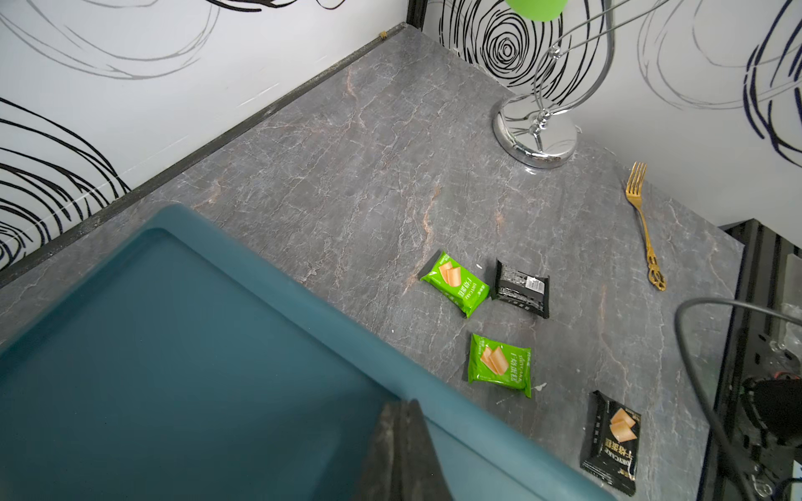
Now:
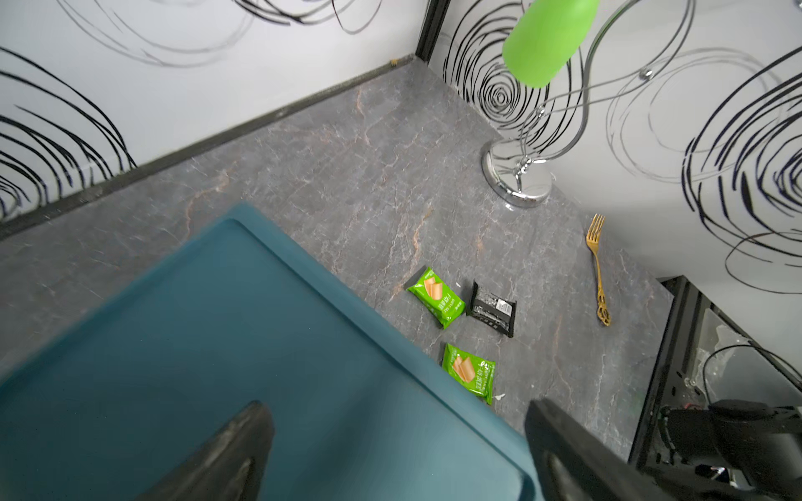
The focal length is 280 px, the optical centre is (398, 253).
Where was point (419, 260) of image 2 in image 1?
[432, 245]
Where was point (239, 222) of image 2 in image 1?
[166, 231]
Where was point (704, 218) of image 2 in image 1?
[778, 144]
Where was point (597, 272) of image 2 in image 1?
[643, 229]
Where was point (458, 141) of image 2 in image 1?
[462, 107]
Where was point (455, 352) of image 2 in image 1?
[483, 342]
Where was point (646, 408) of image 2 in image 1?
[723, 382]
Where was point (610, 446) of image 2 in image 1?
[681, 432]
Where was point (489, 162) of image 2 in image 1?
[501, 124]
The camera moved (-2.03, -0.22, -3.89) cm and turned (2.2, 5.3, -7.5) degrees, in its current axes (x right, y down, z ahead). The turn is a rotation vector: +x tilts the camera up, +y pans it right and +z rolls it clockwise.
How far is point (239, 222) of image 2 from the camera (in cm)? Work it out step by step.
In image 1: (166, 231)
Lens distortion: small
With the camera's turn undone = (166, 231) rotated by (-2.2, -5.3, 7.5) degrees = (125, 206)
Shift in x = 125 - 239 = -114 px
Pixels from centre = 125 - 398 = -273 px
Depth = (focal length * move right - pixels from centre * move ahead) / shift = (280 * (-2.03) - (-273) * (-3.89)) / (-114) = (-568.4 - 1061.97) / (-114) = -1630.37 / (-114) = 14.3 cm
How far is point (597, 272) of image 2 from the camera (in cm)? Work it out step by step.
In image 1: (643, 229)
Lens distortion: small
With the camera's turn undone = (643, 229) rotated by (-2.2, -5.3, 7.5) degrees = (601, 269)
Shift in x = 601 - 597 = 4 px, too small to triangulate
Estimated depth ~ 51.7 cm
